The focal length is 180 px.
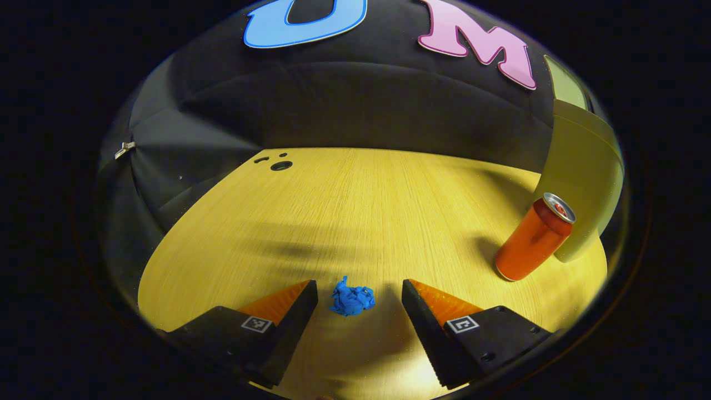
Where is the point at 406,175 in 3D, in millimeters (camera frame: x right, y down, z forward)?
(104, -70, 348)

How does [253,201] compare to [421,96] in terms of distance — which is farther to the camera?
[421,96]

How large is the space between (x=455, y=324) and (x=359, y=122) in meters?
0.44

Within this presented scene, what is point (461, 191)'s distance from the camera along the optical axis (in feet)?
1.01

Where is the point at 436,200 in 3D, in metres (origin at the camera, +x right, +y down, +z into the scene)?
(0.138, -0.010, 0.281)

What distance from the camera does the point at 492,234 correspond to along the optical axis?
0.21 m

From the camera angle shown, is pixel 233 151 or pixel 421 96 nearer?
pixel 421 96

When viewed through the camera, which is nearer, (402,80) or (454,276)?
(454,276)

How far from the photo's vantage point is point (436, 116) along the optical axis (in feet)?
1.12

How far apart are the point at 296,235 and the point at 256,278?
81 millimetres

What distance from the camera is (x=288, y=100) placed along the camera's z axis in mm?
330

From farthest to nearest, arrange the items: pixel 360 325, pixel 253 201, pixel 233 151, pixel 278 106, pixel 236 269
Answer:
pixel 233 151, pixel 278 106, pixel 253 201, pixel 236 269, pixel 360 325

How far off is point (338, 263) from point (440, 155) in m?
0.44

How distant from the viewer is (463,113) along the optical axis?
318 mm

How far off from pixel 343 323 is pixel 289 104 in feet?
1.55

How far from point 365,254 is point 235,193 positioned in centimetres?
28.5

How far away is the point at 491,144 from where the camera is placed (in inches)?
15.01

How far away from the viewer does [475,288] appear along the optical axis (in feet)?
0.48

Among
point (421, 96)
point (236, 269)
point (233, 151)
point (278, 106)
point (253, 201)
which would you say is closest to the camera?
point (236, 269)

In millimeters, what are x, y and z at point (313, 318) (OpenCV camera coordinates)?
(-39, 116, 129)

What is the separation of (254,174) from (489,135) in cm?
62.2

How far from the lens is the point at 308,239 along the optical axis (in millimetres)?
211

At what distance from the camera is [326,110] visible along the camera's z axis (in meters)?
0.36
